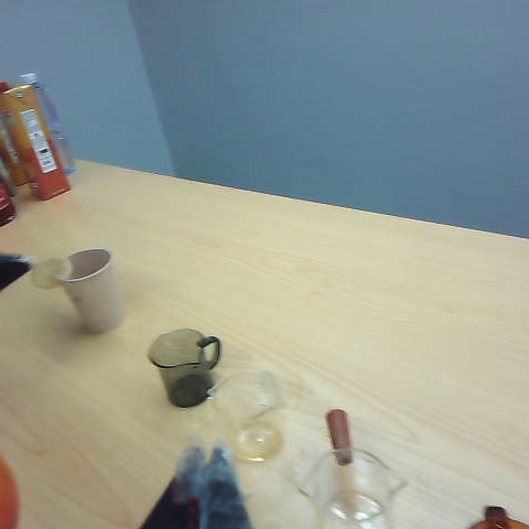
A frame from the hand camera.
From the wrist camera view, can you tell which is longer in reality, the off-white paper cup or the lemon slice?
The off-white paper cup
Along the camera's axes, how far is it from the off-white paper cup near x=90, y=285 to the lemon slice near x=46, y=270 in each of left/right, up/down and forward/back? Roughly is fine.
Left 6 cm / up 2 cm / forward 1 cm
